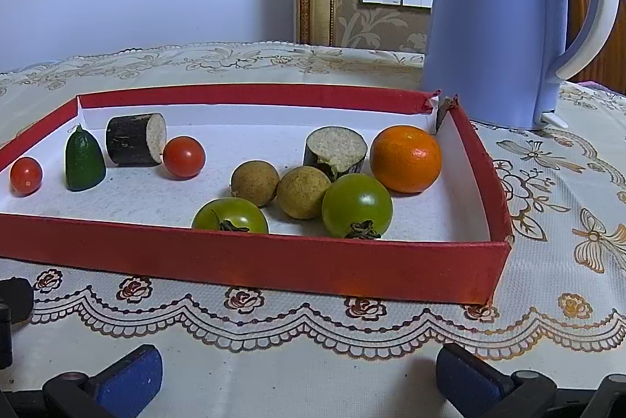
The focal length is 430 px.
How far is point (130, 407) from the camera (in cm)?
10.6
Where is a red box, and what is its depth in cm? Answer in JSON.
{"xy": [391, 270], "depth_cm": 17.0}
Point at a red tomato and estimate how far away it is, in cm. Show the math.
Position in the image: (183, 156)
Edges: (183, 136), (183, 178)
Size in pixels = 178 − 136 = 42 px
Actual size ≈ 2.7 cm
Distance from the camera = focal length × actual size / size in pixels = 430 × 2.7 / 42 = 27.6 cm
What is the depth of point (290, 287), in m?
0.18
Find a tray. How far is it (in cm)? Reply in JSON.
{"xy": [445, 246], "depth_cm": 15.9}
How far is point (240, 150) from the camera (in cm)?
29.5
